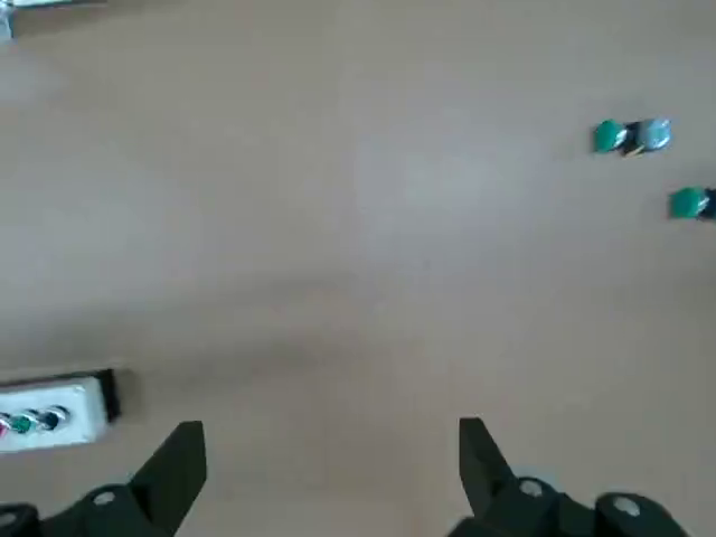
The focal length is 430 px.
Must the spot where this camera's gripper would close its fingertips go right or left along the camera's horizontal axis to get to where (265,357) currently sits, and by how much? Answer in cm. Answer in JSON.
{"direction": "left", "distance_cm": 11.6}

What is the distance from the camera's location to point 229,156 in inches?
21.68

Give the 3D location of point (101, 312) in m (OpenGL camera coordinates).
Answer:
(-0.343, -0.056, -0.571)

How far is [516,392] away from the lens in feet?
1.894

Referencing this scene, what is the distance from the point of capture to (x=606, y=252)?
0.558m

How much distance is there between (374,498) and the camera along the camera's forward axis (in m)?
0.594

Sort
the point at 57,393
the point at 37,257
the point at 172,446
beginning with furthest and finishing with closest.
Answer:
the point at 37,257, the point at 57,393, the point at 172,446

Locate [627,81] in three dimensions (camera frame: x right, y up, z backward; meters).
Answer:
(0.335, 0.237, -0.538)

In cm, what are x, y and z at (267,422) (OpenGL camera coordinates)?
(-12.4, -20.6, -58.4)

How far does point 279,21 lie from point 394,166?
22.8 cm

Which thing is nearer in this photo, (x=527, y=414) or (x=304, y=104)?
(x=304, y=104)

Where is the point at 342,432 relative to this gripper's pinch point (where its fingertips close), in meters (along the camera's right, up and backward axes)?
(-0.014, -0.165, -0.429)

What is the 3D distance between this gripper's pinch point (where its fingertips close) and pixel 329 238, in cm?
41.6

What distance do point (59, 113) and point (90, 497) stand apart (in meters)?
0.609

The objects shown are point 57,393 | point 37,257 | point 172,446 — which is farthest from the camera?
point 37,257

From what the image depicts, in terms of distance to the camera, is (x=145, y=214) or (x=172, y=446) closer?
(x=172, y=446)

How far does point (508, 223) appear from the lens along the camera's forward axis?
55.6cm

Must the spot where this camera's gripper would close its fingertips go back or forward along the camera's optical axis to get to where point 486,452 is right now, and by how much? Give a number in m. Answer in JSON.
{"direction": "back", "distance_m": 0.042}

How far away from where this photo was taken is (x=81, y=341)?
0.575m

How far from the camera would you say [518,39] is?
534 mm

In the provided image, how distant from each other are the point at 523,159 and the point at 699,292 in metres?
0.293

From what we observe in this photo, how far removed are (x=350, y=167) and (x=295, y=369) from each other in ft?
0.902

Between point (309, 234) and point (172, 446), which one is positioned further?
point (309, 234)

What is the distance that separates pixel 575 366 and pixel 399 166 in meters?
0.352

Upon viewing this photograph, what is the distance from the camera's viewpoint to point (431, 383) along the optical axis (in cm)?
57.7

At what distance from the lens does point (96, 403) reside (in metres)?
0.536

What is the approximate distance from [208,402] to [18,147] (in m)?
0.411
